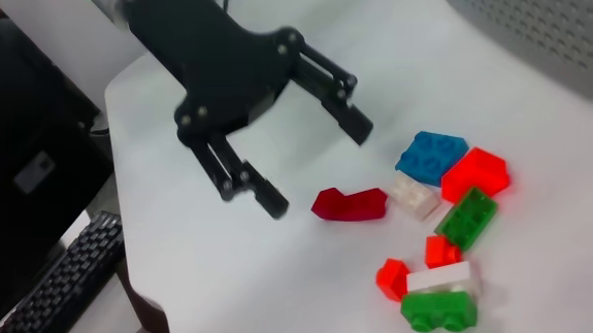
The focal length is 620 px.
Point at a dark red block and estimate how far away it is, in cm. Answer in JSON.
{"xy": [348, 205], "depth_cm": 38.8}
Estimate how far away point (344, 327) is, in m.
0.33
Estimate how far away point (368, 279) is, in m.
0.35
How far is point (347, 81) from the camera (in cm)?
38.1
